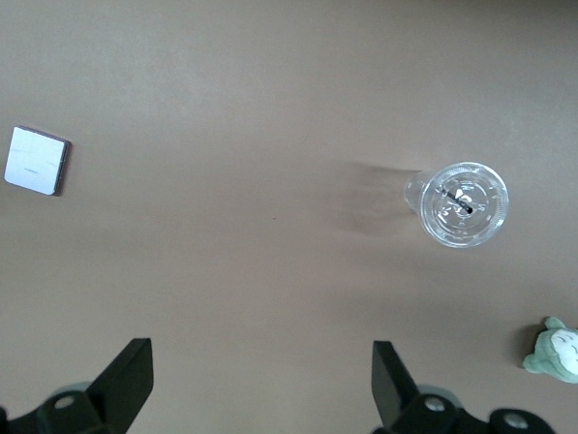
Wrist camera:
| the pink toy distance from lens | not in this picture |
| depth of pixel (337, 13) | 20.4 in |
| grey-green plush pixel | (564, 353) |
